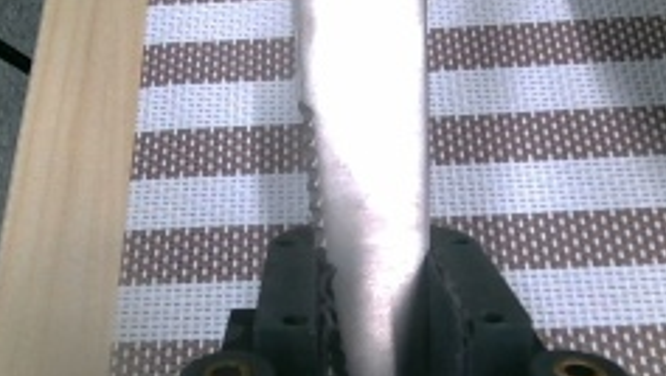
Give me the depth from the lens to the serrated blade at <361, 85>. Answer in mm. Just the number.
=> 94
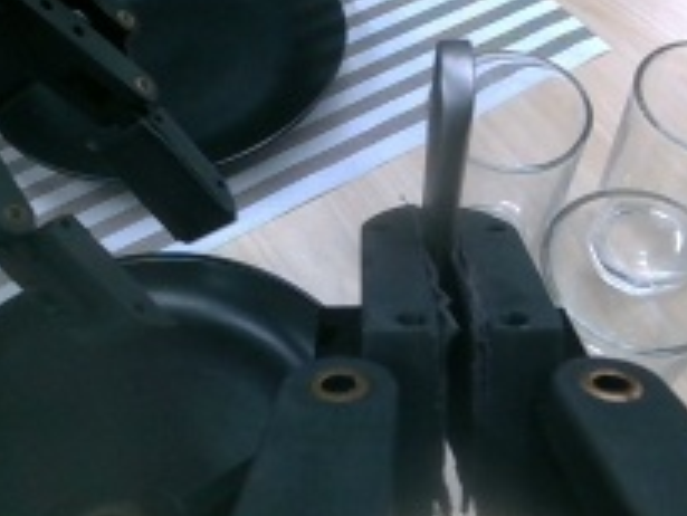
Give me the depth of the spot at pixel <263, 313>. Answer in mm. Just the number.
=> 323
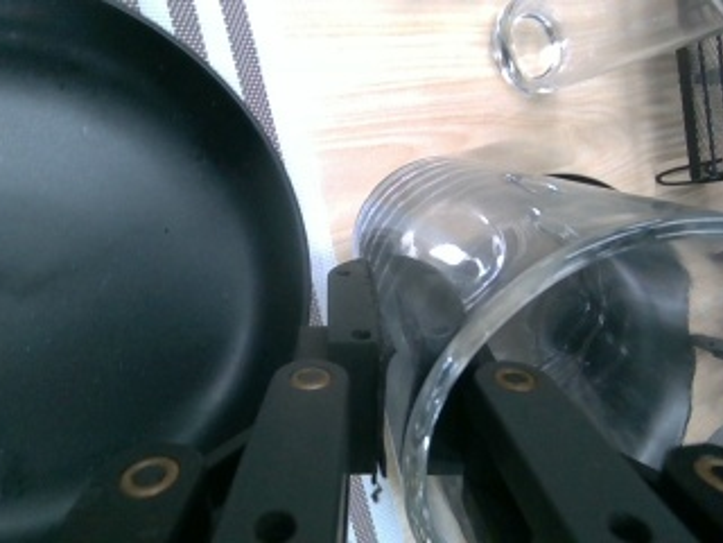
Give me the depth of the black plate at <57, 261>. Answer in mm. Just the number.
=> 175
